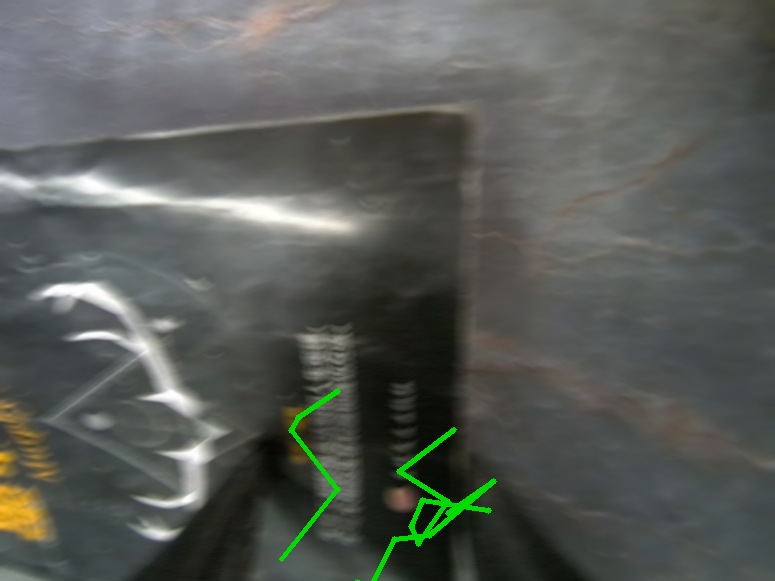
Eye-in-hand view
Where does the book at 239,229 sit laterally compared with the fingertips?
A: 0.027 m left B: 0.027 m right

A

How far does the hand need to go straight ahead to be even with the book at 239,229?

0.015 m

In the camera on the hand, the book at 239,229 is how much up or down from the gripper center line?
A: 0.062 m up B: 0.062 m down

A

